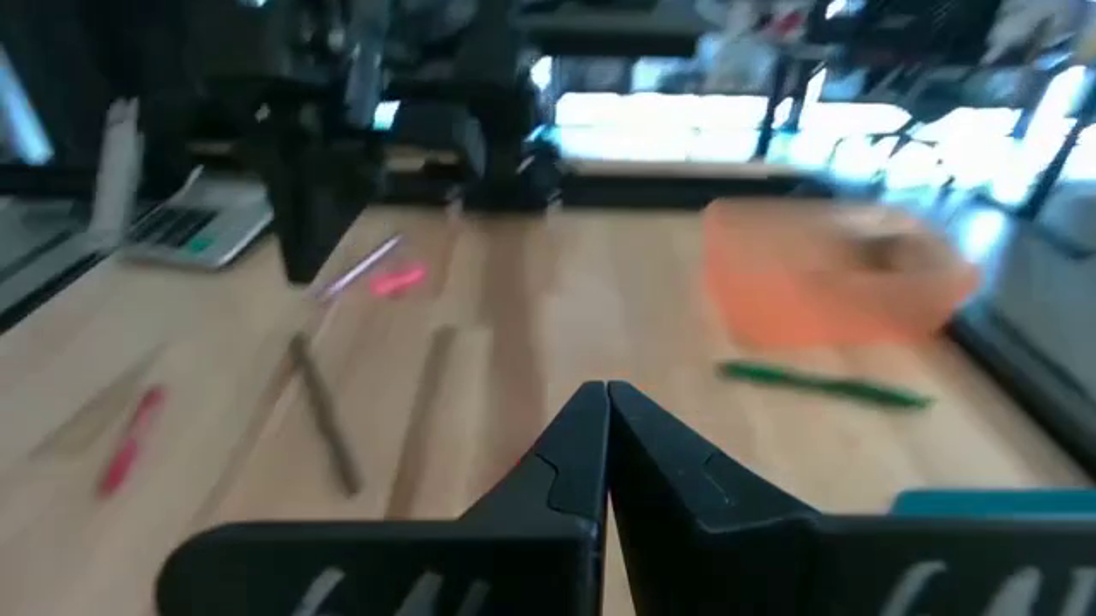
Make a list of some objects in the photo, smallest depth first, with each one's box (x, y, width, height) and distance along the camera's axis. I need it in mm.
teal plastic object: [890, 489, 206, 31]; 236 mm
dark gray pen: [289, 332, 72, 164]; 310 mm
red pen: [98, 385, 68, 113]; 345 mm
green marker: [719, 361, 214, 50]; 376 mm
pink object: [702, 200, 276, 149]; 397 mm
silver laptop: [122, 175, 150, 94]; 520 mm

